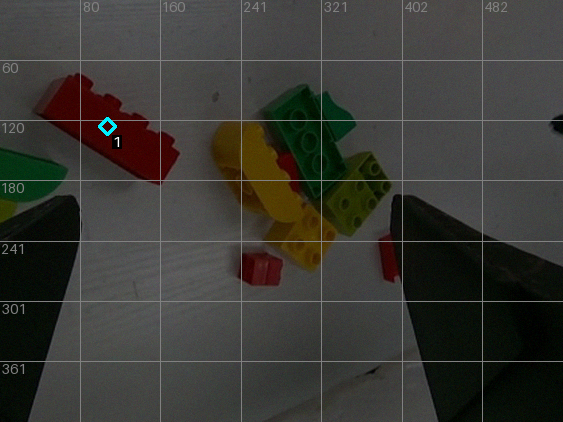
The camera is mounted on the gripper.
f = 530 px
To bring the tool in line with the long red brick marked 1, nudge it left.
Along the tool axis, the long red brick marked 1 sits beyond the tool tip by 8 cm.
